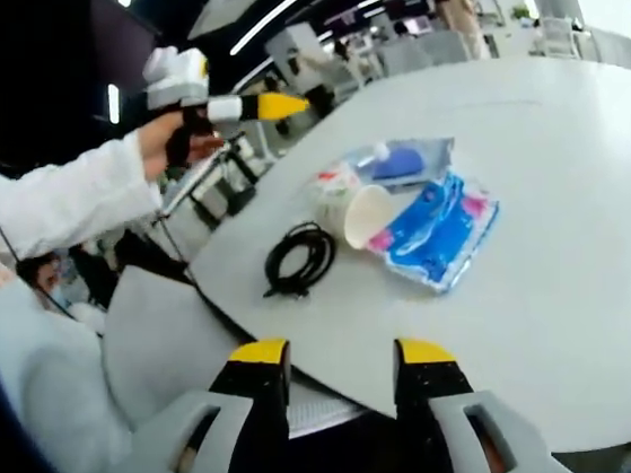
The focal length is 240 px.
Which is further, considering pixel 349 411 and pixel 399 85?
pixel 399 85

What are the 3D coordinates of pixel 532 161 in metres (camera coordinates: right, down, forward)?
(0.286, -0.100, 0.209)

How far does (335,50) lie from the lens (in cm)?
253.8

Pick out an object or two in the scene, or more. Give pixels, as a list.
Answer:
- cable (299, 260)

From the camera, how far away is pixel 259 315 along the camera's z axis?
11.65 inches

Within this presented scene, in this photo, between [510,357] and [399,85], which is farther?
[399,85]

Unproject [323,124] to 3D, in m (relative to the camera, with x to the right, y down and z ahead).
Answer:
(0.023, -0.401, 0.794)

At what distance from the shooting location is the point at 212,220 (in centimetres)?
184.3

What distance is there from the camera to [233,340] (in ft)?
0.99

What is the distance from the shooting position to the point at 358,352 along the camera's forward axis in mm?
194

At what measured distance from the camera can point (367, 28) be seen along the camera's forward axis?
2.49 meters

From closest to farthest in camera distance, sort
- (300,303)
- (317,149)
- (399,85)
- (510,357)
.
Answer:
(510,357), (300,303), (317,149), (399,85)

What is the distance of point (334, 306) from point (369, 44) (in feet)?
12.78

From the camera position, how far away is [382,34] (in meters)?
2.48

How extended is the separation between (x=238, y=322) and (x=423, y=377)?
0.952 ft

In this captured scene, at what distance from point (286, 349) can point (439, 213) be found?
195 millimetres

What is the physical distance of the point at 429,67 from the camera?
0.84 meters

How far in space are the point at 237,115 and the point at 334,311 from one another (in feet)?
0.72
